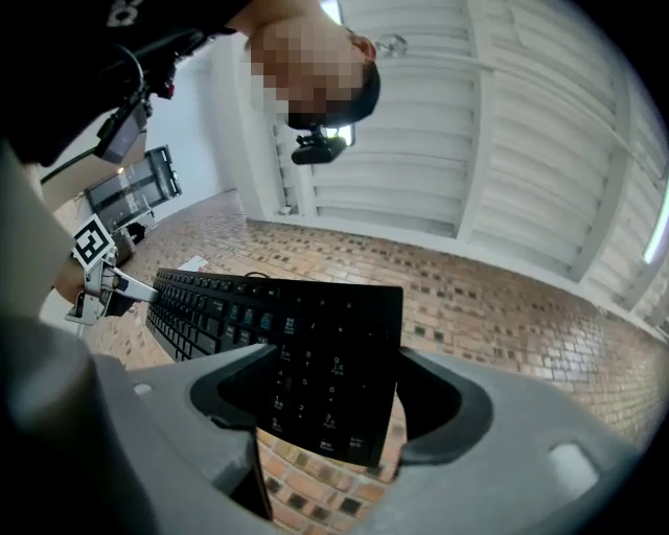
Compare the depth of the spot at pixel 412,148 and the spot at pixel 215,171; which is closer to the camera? the spot at pixel 412,148
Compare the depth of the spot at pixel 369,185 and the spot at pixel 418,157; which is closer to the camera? the spot at pixel 418,157
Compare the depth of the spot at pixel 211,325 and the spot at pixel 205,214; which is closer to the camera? the spot at pixel 211,325
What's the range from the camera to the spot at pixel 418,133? approximately 0.914m
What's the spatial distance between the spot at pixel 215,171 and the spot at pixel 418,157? approximately 5.069m
